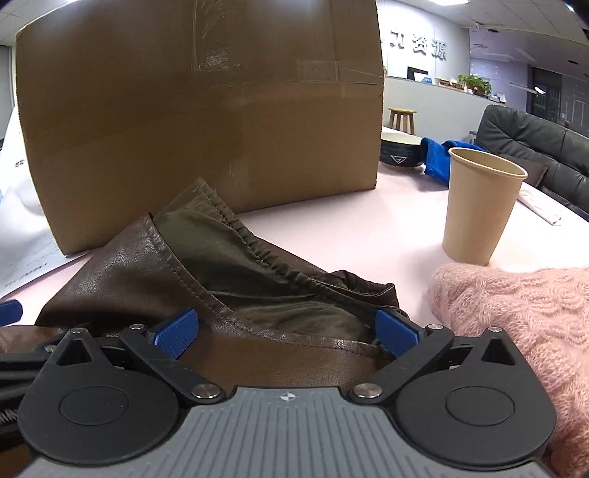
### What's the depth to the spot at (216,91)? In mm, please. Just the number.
218

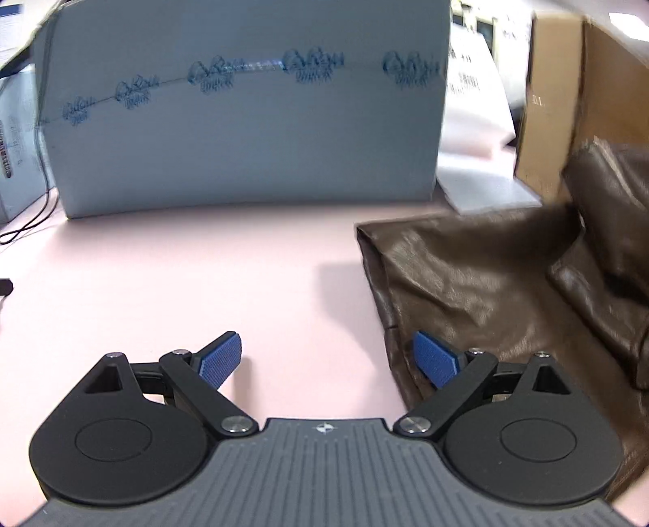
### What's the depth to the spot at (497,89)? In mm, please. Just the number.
448

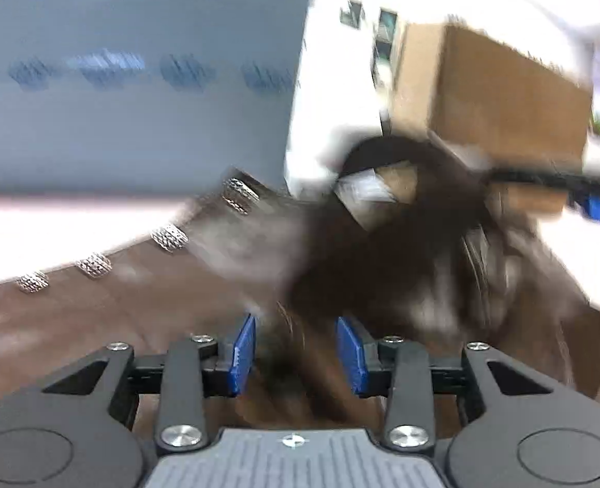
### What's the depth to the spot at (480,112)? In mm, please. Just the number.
501

